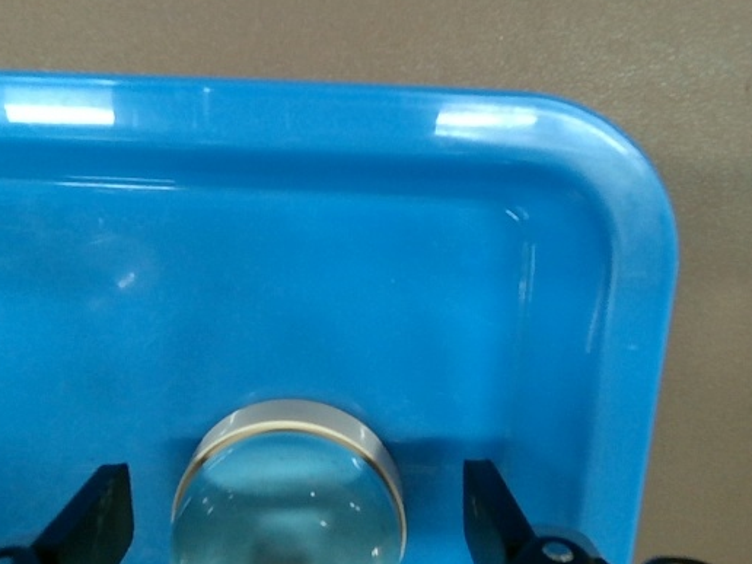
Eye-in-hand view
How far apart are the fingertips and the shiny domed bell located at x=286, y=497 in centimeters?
3.2 cm
